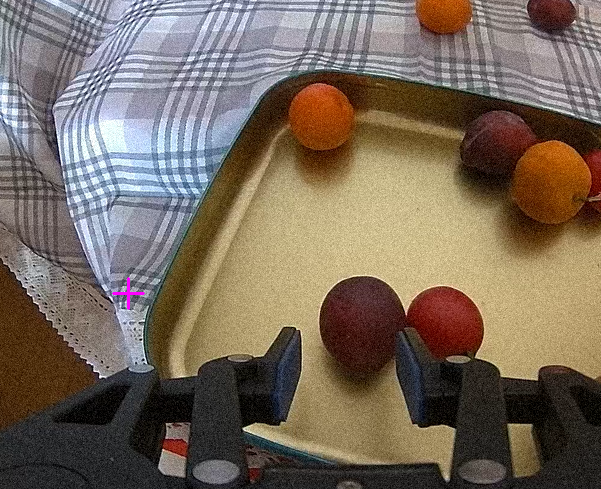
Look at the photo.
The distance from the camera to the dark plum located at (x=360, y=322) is 0.180 meters.
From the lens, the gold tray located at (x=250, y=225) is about 0.244 meters away.
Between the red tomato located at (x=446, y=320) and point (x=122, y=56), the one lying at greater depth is point (x=122, y=56).
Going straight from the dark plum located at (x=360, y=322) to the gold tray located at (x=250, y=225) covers 0.092 meters.
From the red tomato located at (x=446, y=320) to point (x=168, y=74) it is 0.268 meters.
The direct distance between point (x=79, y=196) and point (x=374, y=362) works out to 0.273 meters.
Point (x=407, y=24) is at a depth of 0.316 meters.
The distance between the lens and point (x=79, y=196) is 0.333 meters.
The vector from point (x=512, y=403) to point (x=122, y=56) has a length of 0.367 meters.
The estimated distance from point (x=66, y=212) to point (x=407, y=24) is 0.357 meters.
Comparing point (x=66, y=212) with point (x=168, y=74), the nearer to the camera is point (x=168, y=74).
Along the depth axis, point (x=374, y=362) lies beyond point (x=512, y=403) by 0.093 meters.
